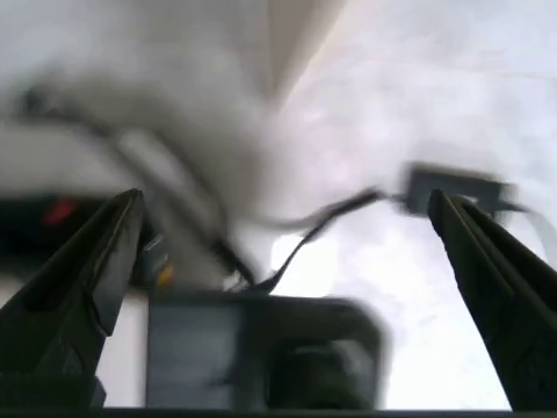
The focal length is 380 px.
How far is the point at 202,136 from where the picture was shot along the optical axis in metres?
0.742

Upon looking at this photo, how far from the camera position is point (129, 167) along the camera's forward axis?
533mm

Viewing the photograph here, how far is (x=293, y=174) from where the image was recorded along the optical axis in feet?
2.499

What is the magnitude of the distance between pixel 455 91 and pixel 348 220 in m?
0.327

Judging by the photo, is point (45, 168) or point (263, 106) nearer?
point (45, 168)

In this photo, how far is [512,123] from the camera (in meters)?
0.772

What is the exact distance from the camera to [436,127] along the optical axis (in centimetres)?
76.0

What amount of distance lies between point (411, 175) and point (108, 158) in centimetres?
55.7

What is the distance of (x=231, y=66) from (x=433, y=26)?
398mm

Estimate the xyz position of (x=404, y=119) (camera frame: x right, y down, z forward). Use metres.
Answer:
(0.246, -0.177, 0.756)

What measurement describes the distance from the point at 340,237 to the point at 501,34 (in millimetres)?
504

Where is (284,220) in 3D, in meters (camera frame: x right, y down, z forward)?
(0.012, 0.023, 0.771)

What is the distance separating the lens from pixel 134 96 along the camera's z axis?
72.5 centimetres

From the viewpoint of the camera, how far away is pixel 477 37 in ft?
2.463

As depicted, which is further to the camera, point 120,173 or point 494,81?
point 494,81

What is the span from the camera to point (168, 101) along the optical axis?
730 mm

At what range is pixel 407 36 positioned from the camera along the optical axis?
0.742 m

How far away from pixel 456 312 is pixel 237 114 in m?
0.603

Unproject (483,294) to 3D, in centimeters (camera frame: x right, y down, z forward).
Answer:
(5.0, 2.1, 9.4)

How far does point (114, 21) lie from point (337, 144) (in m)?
0.492

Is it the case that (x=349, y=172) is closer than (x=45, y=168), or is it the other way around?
(x=45, y=168)
